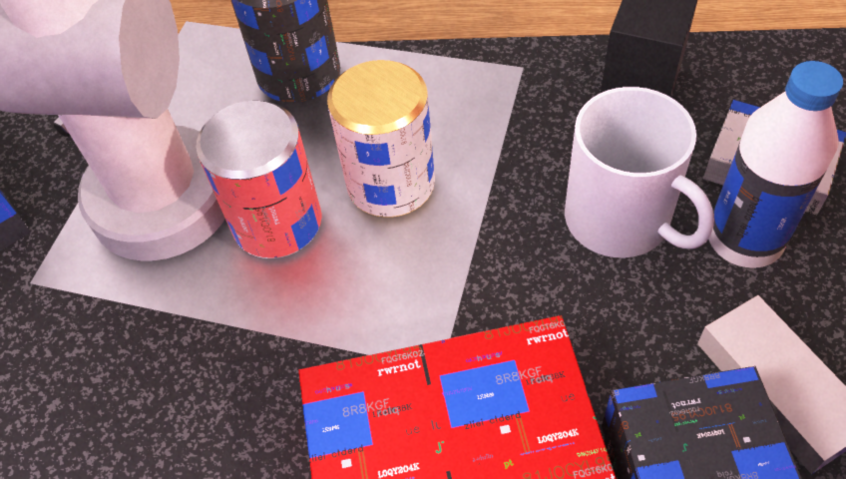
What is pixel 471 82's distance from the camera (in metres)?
0.769

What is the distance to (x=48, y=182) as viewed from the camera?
73.5 cm

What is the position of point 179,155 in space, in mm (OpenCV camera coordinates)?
(-189, -65, 653)

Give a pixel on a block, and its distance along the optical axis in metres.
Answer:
[784,378], 0.563 metres

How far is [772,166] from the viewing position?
21.62 inches

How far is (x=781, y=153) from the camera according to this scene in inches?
21.33

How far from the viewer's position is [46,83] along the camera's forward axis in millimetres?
535

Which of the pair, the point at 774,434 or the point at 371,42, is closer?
the point at 774,434

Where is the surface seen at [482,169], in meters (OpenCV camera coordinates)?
(0.050, -0.059, 0.711)

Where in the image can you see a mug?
(627, 199)

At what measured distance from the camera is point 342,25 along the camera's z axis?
182.6cm

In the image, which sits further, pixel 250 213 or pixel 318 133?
pixel 318 133

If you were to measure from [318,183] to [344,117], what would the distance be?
120 mm

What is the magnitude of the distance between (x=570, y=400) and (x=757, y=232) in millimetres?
196

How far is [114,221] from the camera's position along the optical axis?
2.170ft

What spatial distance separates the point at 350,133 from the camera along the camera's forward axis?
23.92 inches

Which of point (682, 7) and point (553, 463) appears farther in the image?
point (682, 7)

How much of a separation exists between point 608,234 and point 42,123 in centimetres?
52.0

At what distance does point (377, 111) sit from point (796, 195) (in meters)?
0.293
